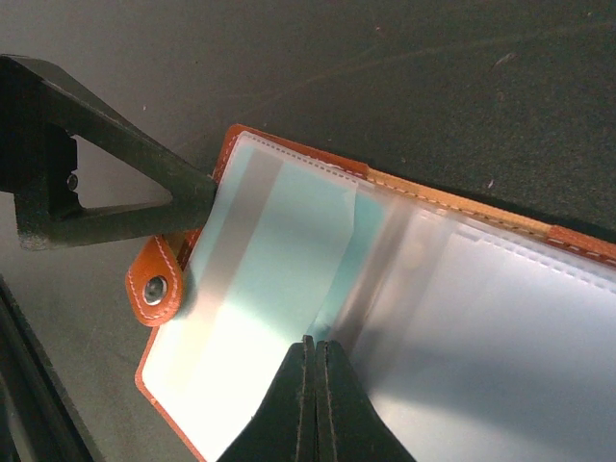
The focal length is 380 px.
**Question:** Is the spot at pixel (83, 110) more remote from the camera than the spot at pixel (494, 211)?
**Answer:** Yes

**Question:** Compare the depth of the spot at pixel (374, 186) and the spot at pixel (88, 361). Which is farther?
**Answer:** The spot at pixel (88, 361)

**Question:** What's the camera's distance to the spot at pixel (453, 179), in centimeters?
**Answer:** 8.8 cm

**Question:** Tell me the distance from the viewpoint to the spot at pixel (312, 342). Use centimeters.
**Answer:** 9.2 cm

**Question:** How far from the camera would you say the spot at pixel (555, 45) is, in centimeters?
**Answer:** 8.0 cm

